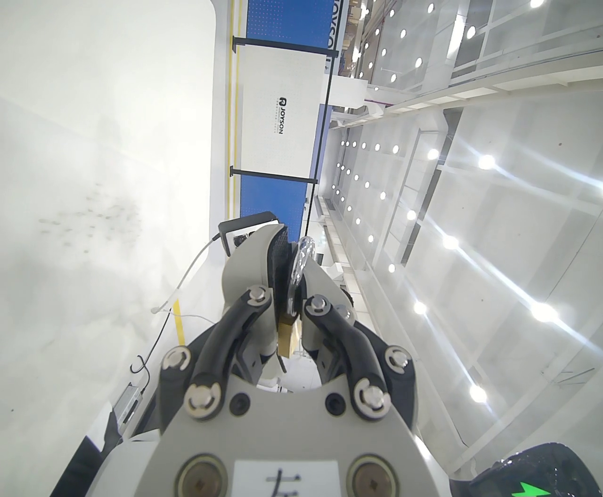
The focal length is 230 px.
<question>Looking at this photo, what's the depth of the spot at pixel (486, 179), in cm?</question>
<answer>Roughly 581 cm.</answer>
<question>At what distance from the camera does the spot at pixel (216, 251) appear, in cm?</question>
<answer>Estimated at 295 cm.</answer>
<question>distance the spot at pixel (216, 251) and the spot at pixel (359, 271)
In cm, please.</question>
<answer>Close to 828 cm.</answer>
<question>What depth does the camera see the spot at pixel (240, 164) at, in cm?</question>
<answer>301 cm, roughly.</answer>
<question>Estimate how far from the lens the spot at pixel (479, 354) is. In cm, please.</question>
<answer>564 cm, roughly.</answer>
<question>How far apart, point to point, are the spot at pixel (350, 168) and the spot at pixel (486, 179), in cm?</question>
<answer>644 cm</answer>
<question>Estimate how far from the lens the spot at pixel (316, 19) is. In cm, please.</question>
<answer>224 cm from the camera.</answer>
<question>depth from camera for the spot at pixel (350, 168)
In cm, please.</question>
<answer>That's 1142 cm.</answer>
